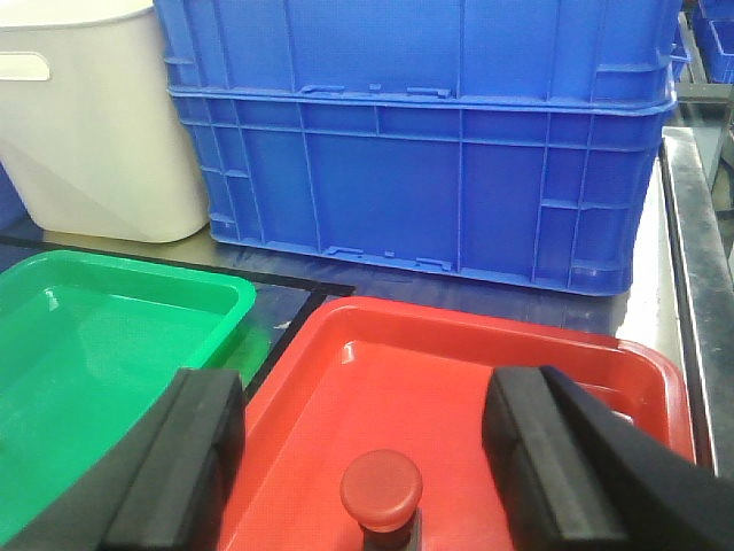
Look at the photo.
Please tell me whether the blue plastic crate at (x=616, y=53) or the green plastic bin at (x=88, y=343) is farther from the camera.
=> The green plastic bin.
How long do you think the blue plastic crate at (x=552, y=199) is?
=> Approximately 39.4 cm.
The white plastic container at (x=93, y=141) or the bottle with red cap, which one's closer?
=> The bottle with red cap.
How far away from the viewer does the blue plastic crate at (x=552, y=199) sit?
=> Approximately 44.7 cm.
